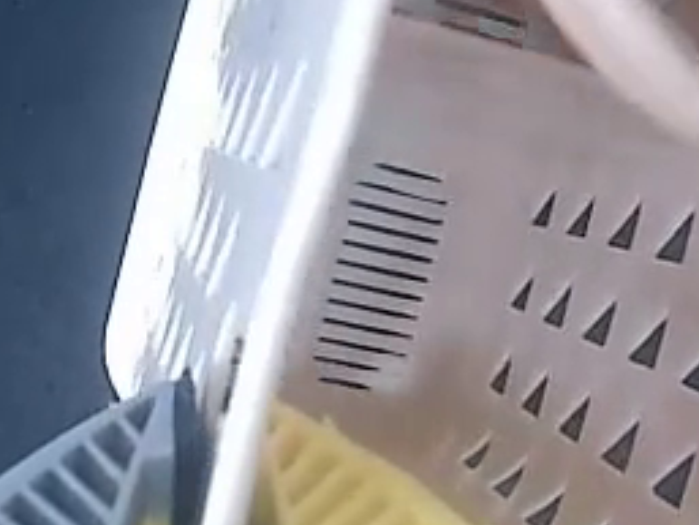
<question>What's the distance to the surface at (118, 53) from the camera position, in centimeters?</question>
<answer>35.5 centimeters</answer>
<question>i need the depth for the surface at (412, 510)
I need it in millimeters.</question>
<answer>113 millimeters</answer>
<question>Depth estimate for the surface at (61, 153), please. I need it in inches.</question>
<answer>14.3 inches</answer>
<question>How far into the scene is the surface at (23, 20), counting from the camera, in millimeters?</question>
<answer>363 millimeters</answer>
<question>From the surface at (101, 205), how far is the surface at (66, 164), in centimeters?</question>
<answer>1.7 centimeters</answer>
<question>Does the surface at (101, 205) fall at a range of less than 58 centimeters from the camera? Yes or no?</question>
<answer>yes</answer>
